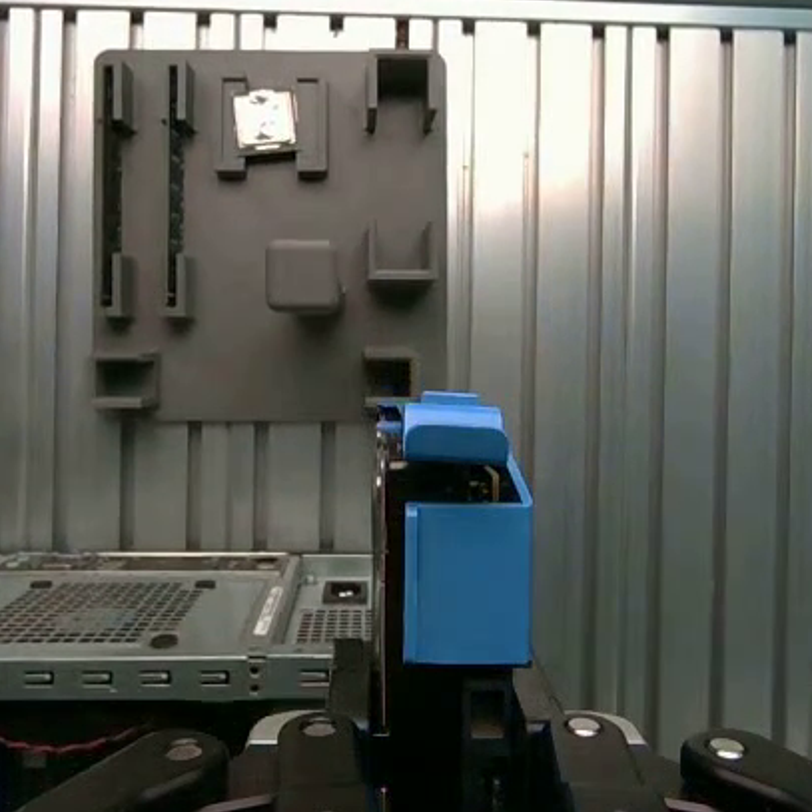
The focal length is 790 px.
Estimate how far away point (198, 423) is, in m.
0.473
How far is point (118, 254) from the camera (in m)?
0.441
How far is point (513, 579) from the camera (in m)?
0.116
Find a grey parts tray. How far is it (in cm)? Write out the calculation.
Location: (270, 182)
Edges: (269, 52), (269, 419)
Apparent span = 419 - 52 = 367 px
Real span ~ 21.6 cm
Distance from the camera = focal length * real span / apparent span = 790 * 21.6 / 367 = 46.5 cm
